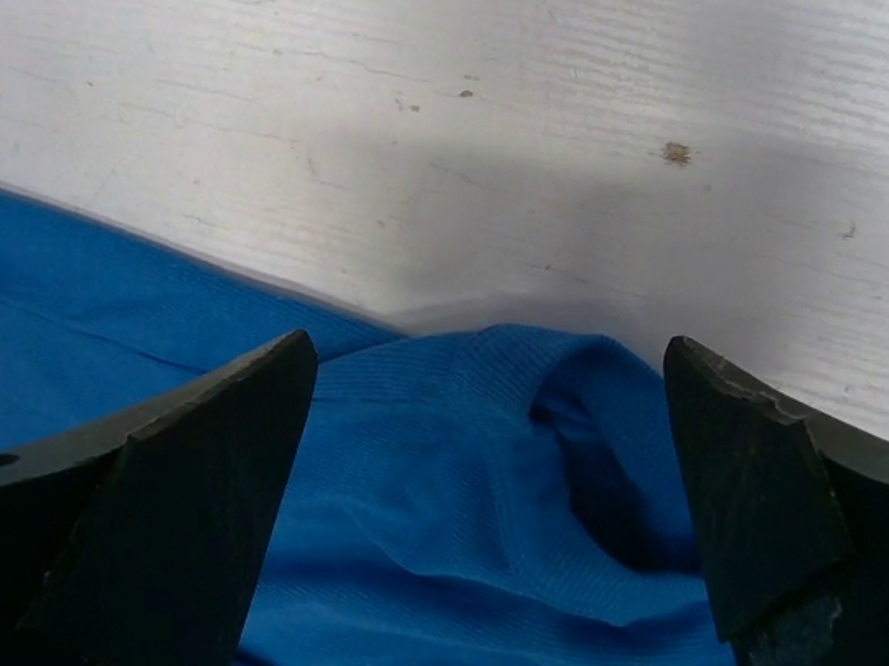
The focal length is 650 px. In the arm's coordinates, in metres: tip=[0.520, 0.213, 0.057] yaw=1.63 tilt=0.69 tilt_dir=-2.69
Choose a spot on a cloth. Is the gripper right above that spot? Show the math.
Cloth: pixel (484, 513)
Going straight down, the gripper lands at: (523, 315)
Gap right in the picture ≈ -0.010 m
Gap up in the picture ≈ -0.062 m
Picture right, in the arm's axes = (cos(yaw), sin(yaw)) = (cos(1.63), sin(1.63)) = (-0.059, 0.998)
Picture up, in the arm's axes = (-sin(yaw), cos(yaw)) = (-0.998, -0.059)
Move = gap right × picture right + gap up × picture up = -0.010 × (-0.059, 0.998) + (-0.062) × (-0.998, -0.059) = (0.062, -0.006) m
Goal = tip + move = (0.520, 0.213) + (0.062, -0.006) = (0.582, 0.207) m
Distance to move = √(0.062² + (-0.006)²) = 0.062 m
Lined up (within 0.02 m)? 0.062 ≥ 0.02, so no
